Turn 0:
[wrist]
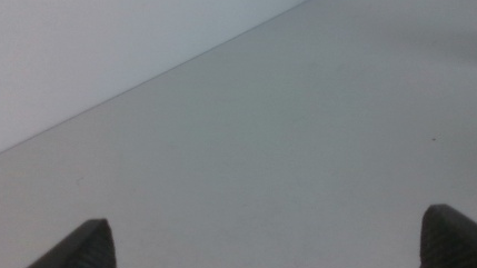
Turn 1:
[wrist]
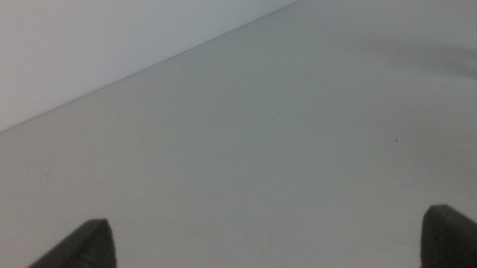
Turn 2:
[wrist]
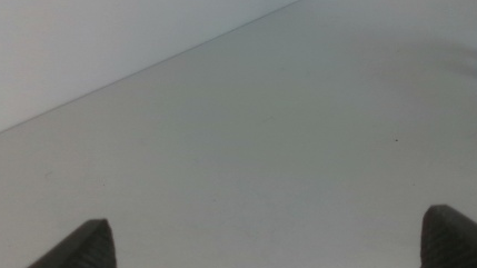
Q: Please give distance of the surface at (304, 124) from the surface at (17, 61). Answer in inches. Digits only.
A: 14.6
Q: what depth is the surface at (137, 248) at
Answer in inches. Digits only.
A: 20.6
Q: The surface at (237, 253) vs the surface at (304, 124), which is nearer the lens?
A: surface at (237, 253)
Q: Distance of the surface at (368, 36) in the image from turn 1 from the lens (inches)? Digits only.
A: 30.0
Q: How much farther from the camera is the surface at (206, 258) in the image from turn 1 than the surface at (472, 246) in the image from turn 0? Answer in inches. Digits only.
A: 16.1
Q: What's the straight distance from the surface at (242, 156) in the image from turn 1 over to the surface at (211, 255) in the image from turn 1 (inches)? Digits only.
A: 5.5
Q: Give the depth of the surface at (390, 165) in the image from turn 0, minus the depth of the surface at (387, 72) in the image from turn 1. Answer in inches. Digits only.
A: -5.5
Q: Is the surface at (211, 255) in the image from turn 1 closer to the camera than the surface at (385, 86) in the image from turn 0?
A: yes
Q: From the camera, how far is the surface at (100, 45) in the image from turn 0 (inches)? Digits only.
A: 26.3
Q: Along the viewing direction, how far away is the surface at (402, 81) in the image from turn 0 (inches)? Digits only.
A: 25.3
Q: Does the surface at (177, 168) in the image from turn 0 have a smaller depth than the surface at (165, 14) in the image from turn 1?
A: yes
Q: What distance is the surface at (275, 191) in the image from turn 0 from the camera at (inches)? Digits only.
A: 21.6
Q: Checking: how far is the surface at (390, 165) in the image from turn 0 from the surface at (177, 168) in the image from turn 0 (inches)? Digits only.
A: 9.7
